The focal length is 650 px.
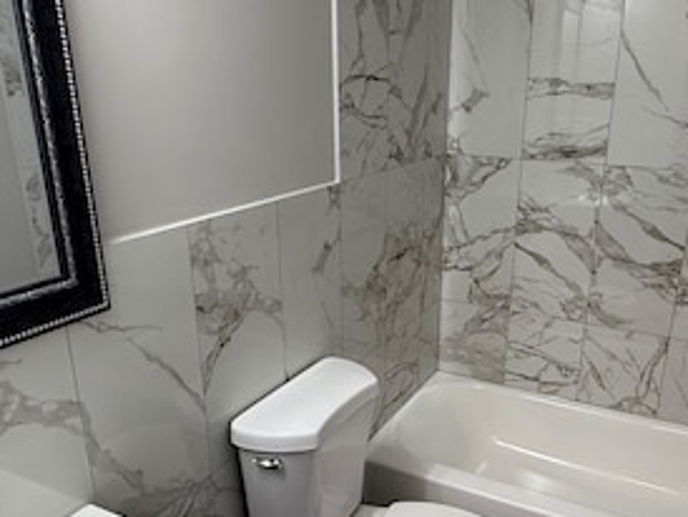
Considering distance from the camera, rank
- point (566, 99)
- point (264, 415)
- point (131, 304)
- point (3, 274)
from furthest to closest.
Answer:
point (566, 99) > point (264, 415) > point (131, 304) > point (3, 274)

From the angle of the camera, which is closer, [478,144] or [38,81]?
[38,81]

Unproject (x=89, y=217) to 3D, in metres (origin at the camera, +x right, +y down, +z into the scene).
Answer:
(-0.42, -0.06, 1.15)

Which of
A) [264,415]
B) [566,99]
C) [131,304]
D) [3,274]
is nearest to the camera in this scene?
[3,274]

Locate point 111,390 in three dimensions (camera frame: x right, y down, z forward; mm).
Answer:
(-424, 252, 1251)

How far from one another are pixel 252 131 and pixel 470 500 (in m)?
1.26

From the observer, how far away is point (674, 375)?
2.25m

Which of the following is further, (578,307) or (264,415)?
(578,307)

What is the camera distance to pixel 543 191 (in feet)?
7.69

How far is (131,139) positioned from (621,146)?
163cm

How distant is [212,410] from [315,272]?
47cm

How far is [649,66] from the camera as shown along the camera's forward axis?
2.07m

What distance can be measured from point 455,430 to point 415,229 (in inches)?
32.6

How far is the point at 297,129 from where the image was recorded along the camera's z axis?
1669 mm

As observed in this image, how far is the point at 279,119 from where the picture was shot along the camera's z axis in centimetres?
161

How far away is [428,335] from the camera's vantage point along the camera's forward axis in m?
2.57

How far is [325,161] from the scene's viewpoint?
5.87ft

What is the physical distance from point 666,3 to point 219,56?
1.44m

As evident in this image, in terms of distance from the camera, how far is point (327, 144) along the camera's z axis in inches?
70.5

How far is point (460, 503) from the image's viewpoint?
1.95 metres

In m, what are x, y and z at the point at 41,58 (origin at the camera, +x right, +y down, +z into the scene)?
(-0.45, -0.30, 1.07)

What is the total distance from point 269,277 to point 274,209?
0.16 meters
